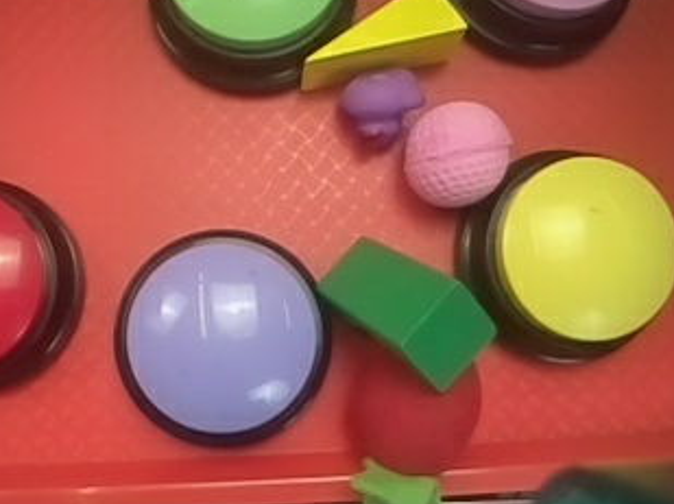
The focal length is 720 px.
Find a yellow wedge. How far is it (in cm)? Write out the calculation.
Pixel: (389, 36)
Edges: (336, 85), (452, 7)
Apparent span = sqrt((452 - 336)^2 + (85 - 7)^2) = 140 px
True span ≈ 5.4 cm
Distance = focal length * true span / apparent span = 720 * 5.4 / 140 = 27.8 cm
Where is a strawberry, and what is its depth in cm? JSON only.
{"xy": [417, 422], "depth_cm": 25.9}
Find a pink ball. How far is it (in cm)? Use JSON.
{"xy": [454, 153], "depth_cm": 26.5}
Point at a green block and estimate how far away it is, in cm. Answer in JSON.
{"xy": [406, 310], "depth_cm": 24.1}
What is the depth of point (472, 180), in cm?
26.8
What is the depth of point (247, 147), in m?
0.304
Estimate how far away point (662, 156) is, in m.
0.308
